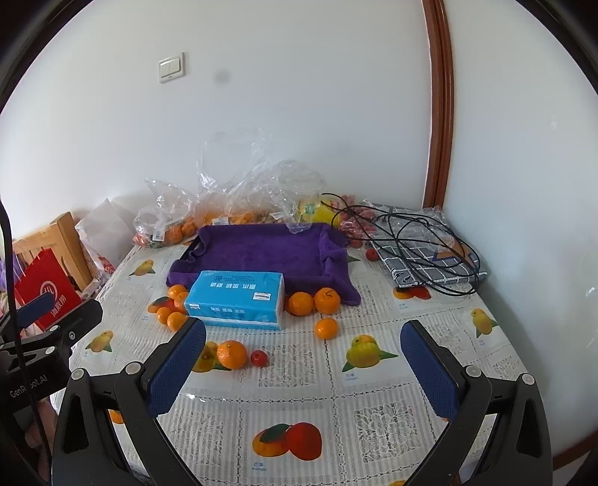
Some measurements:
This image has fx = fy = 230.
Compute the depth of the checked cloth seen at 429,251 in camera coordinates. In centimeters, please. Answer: 50
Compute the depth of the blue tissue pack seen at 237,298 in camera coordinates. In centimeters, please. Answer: 34
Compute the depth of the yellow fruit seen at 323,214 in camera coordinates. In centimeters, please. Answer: 59
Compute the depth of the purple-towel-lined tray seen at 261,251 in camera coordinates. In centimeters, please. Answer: 53
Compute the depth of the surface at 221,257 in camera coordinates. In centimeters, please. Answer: 52
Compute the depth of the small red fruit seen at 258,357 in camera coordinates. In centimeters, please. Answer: 30
